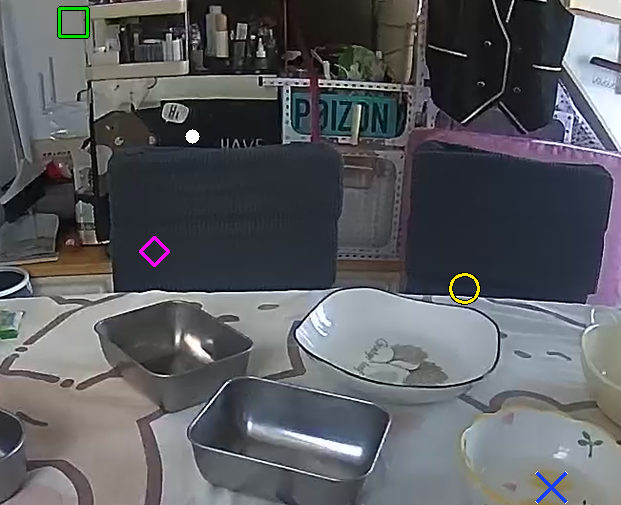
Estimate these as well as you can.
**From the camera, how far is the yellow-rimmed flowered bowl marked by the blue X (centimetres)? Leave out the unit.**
37

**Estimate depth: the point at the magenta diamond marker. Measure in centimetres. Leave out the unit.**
119

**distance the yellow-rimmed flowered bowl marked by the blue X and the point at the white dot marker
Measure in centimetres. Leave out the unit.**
206

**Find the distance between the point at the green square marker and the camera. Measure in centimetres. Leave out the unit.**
253

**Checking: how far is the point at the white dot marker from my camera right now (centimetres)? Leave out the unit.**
230

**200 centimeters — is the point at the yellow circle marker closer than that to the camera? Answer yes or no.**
yes

